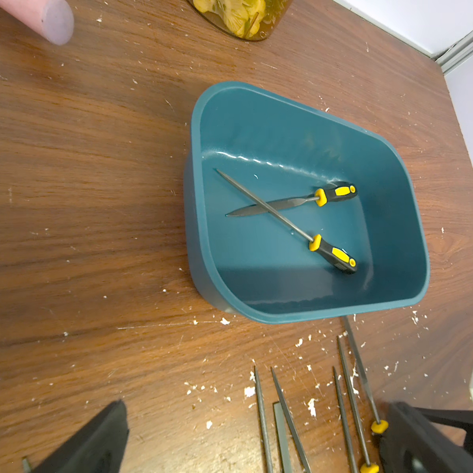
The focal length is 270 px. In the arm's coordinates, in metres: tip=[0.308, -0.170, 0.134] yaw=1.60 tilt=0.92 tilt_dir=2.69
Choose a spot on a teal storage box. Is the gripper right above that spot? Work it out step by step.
Teal storage box: pixel (285, 148)
Spot straight below the gripper: (169, 379)
Offset right in the image ≈ 0.087 m
Offset up in the image ≈ 0.194 m
Image right, in the arm's axes = (cos(yaw), sin(yaw)) = (cos(1.60), sin(1.60)) = (-0.029, 1.000)
Image up, in the arm's axes = (-sin(yaw), cos(yaw)) = (-1.000, -0.029)
Move = offset right × image right + offset up × image up = 0.087 × (-0.029, 1.000) + 0.194 × (-1.000, -0.029) = (-0.197, 0.081) m
New position = tip + move = (0.308, -0.170) + (-0.197, 0.081) = (0.111, -0.089) m
Length of the move = √((-0.197)² + 0.081²) = 0.213 m
Lined up (within 0.02 m)? 0.213 ≥ 0.02, so no
